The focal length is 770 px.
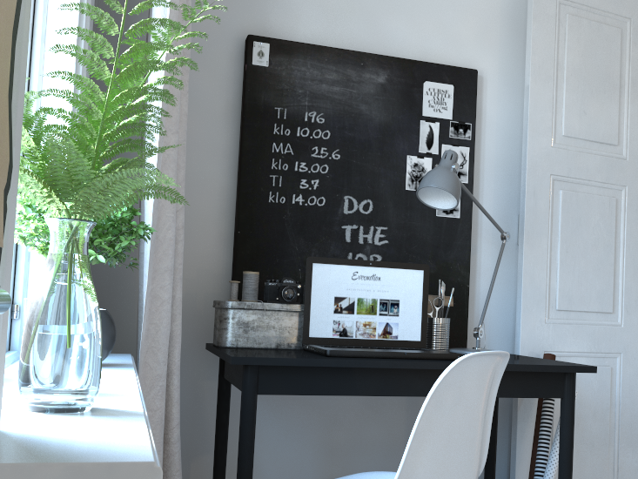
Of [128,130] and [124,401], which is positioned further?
[124,401]

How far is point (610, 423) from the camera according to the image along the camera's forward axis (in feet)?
10.4

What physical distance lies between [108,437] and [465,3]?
9.17 ft

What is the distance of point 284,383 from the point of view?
2.20 metres

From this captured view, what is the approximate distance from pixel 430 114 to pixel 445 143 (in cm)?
13

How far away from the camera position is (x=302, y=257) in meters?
2.92

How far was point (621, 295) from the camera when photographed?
3218mm

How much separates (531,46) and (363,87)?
71cm

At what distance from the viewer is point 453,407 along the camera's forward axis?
1.69 metres

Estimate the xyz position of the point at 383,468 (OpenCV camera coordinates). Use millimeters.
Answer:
(253, 904, 3002)

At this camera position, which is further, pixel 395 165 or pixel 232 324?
pixel 395 165

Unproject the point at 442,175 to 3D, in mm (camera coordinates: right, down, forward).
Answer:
(414, -214, 2573)

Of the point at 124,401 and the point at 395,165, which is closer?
the point at 124,401

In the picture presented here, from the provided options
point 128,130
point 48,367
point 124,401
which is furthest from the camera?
point 124,401

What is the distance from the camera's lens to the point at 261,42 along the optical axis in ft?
9.67

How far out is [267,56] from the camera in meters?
2.95

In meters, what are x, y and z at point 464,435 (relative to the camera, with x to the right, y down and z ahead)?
(0.33, 0.45, 1.74)

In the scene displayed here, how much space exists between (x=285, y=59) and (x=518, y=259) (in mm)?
1201

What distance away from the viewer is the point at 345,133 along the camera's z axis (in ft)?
9.85

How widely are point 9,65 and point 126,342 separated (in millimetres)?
2231

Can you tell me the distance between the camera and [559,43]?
316 cm

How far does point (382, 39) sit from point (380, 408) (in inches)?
58.0

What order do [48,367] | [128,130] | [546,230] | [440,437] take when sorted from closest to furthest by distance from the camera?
[48,367]
[128,130]
[440,437]
[546,230]
